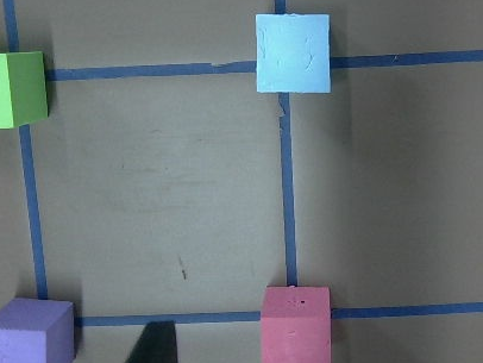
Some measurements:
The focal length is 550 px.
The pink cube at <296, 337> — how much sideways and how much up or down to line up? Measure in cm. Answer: left: 1 cm, down: 16 cm
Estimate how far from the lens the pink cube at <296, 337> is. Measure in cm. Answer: 48 cm
